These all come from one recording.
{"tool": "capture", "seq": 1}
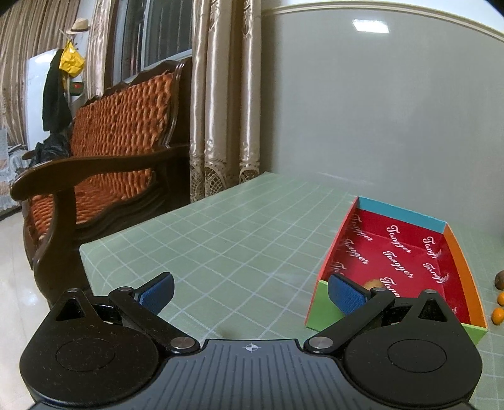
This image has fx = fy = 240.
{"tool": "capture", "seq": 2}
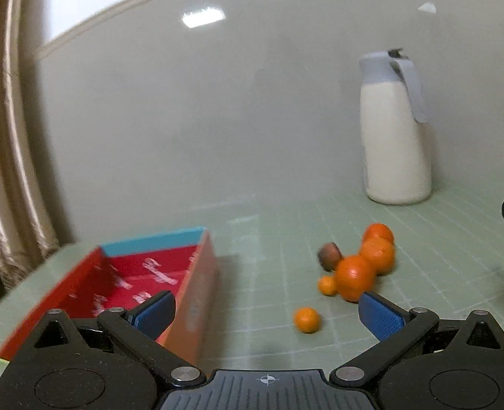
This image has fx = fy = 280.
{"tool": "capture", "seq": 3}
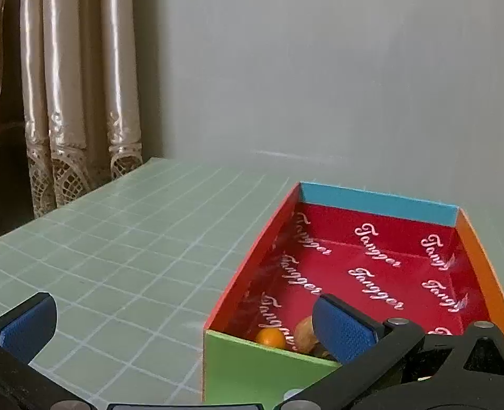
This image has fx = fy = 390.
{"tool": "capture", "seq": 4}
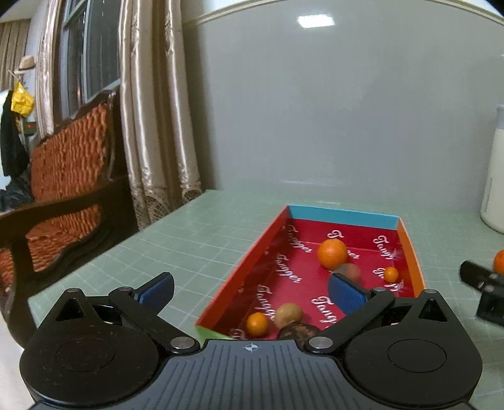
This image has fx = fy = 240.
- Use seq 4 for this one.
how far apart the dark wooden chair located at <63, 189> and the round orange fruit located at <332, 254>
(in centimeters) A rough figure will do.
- ~117 cm
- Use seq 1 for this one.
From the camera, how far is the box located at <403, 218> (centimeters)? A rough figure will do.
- ~32 cm
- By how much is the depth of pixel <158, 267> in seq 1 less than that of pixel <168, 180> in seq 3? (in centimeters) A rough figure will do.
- 29 cm
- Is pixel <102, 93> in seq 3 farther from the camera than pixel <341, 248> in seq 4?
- yes
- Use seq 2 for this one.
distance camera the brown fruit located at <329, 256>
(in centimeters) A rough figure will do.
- ~29 cm
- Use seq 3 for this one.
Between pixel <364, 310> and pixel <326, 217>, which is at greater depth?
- pixel <326, 217>
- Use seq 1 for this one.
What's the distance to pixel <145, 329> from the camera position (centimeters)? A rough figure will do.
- ~7 cm
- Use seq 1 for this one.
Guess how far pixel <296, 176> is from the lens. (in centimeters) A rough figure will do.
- ~70 cm
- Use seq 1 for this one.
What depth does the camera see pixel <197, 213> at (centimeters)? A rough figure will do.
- ~40 cm
